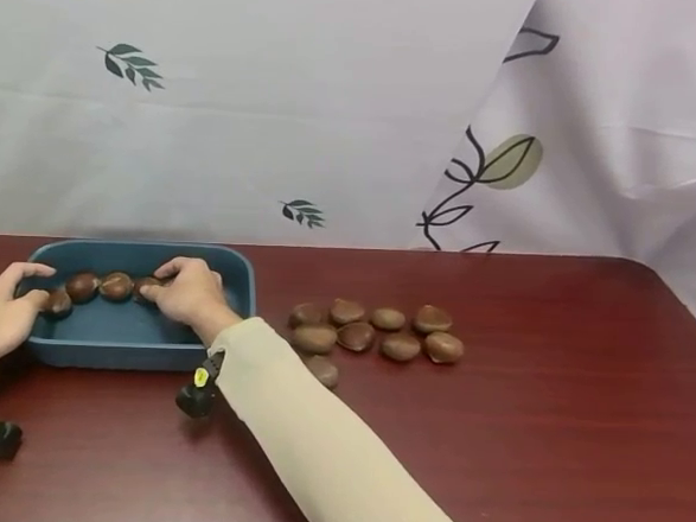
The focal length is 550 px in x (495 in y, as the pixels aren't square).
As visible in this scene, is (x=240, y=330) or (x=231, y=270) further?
(x=231, y=270)

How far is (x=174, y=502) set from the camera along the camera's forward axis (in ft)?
1.432

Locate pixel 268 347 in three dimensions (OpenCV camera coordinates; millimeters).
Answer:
(-64, 78, 443)

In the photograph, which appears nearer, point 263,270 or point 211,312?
point 211,312

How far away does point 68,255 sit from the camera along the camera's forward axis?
21.97 inches

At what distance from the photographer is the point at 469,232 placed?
0.769 m

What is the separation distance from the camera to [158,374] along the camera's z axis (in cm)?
52.3

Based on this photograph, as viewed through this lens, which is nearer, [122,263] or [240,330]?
[240,330]

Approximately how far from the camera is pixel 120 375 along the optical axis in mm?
513

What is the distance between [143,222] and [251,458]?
34.0cm

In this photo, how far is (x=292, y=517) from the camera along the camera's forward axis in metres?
0.455

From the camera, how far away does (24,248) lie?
24.89 inches

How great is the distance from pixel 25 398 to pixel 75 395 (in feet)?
0.154

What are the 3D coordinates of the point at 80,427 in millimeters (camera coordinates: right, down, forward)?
(-247, 172, 465)

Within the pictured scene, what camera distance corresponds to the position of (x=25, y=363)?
19.34 inches

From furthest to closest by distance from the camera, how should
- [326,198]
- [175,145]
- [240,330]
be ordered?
[326,198]
[175,145]
[240,330]

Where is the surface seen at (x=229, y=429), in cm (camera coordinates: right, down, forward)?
(-11.1, 17.8, 50.2)

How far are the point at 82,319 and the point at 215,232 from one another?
0.681 ft

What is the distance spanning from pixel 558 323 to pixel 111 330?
524 mm

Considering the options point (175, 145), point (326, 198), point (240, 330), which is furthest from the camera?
point (326, 198)

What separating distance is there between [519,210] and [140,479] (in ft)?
1.853

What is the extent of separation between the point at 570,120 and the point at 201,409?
509 mm

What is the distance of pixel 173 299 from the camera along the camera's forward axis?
503mm
